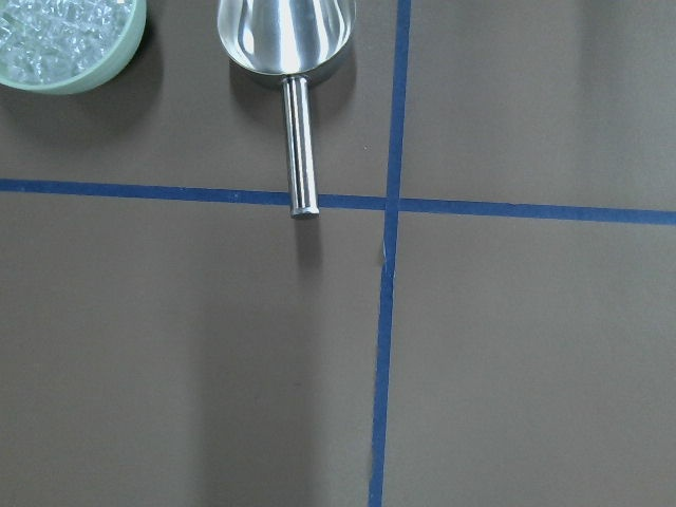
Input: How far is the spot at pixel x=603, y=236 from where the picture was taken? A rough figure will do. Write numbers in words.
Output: Three hundred fifty-six millimetres.
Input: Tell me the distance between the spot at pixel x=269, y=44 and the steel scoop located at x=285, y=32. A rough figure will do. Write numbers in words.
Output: Fifteen millimetres.
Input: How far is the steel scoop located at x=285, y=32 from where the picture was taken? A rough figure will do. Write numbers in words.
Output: Three hundred forty-eight millimetres.
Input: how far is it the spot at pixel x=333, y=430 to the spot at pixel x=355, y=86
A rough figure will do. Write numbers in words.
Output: Two hundred fifty-eight millimetres.
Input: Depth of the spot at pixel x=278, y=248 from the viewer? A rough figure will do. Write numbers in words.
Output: Three hundred sixty-eight millimetres.
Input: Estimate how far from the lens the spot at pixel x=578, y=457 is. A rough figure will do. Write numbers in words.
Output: Three hundred fifty-one millimetres.
